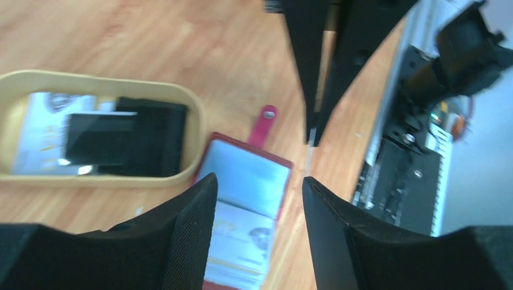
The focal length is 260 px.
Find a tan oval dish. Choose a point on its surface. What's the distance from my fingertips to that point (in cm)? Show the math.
Where the fingertips would meet: at (259, 180), depth ≈ 14.9 cm
Tan oval dish: at (22, 83), depth ≈ 24.2 cm
Forward = object depth - fingertip depth = 24.2 - 14.9 = 9.3 cm
Right of the fingertips ≈ -22.4 cm
Down from the fingertips ≈ -7.9 cm
Distance = sqrt(forward^2 + right^2 + down^2) = sqrt(9.3^2 + (-22.4)^2 + (-7.9)^2) = 25.5 cm
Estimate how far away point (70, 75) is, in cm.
24.4
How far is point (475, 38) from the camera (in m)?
0.288
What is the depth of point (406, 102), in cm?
40.1
